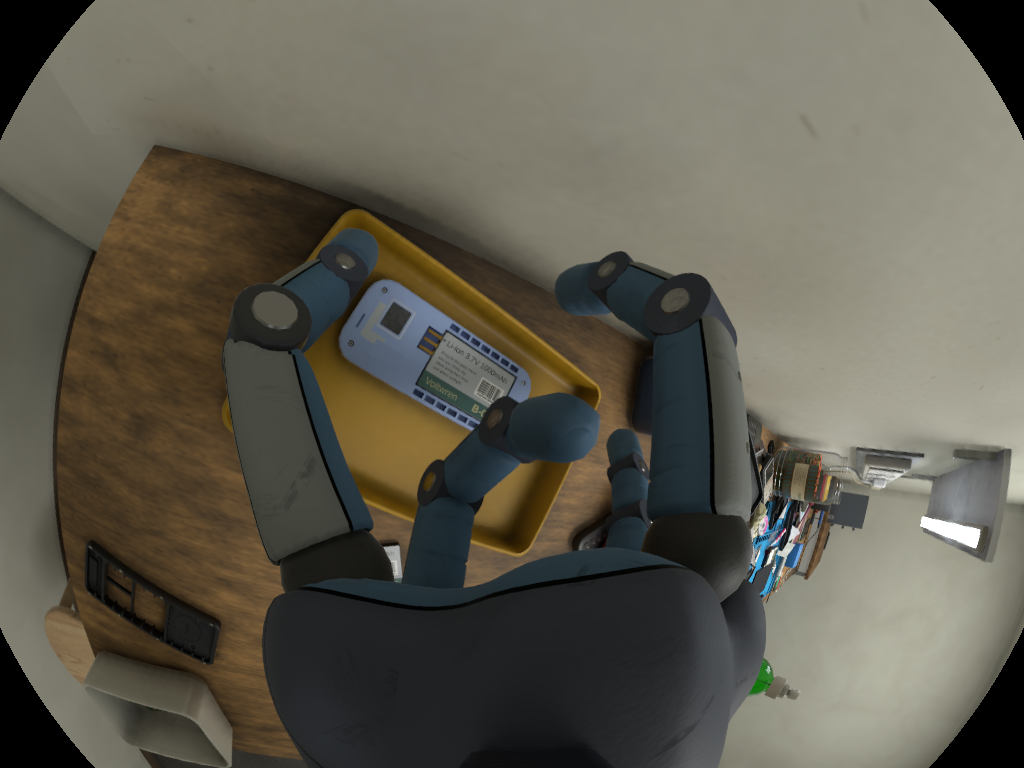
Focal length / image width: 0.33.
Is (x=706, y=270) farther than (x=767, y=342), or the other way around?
(x=767, y=342)

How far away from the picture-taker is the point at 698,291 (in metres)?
0.063

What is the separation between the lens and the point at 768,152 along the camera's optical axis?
69 mm

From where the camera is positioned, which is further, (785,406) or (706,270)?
(785,406)

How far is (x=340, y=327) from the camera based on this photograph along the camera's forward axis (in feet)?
0.553

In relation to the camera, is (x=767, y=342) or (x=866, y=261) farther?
(x=767, y=342)

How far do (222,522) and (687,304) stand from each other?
0.768 feet

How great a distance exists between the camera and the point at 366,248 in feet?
0.310

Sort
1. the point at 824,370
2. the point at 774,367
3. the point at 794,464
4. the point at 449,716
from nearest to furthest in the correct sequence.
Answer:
the point at 449,716 → the point at 824,370 → the point at 774,367 → the point at 794,464

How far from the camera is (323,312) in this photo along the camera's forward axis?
0.231 ft

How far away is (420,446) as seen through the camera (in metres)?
0.194

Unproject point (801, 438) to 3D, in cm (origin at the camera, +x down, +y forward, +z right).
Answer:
(10.5, 48.8, 55.9)

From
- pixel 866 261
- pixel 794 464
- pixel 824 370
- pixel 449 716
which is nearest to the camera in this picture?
pixel 449 716

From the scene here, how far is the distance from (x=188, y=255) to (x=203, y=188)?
0.142ft

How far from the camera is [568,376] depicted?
0.239 metres

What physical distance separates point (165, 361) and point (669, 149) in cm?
25.2

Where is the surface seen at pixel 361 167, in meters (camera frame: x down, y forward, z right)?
(-0.107, 0.134, -0.074)

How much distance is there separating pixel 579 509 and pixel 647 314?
0.225m

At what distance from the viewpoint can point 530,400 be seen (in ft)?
0.306

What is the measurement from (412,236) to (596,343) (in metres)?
0.159

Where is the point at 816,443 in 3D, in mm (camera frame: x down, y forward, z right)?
(120, 489, 614)

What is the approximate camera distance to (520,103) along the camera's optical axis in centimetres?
8.6

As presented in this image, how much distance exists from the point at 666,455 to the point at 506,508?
19.0 cm
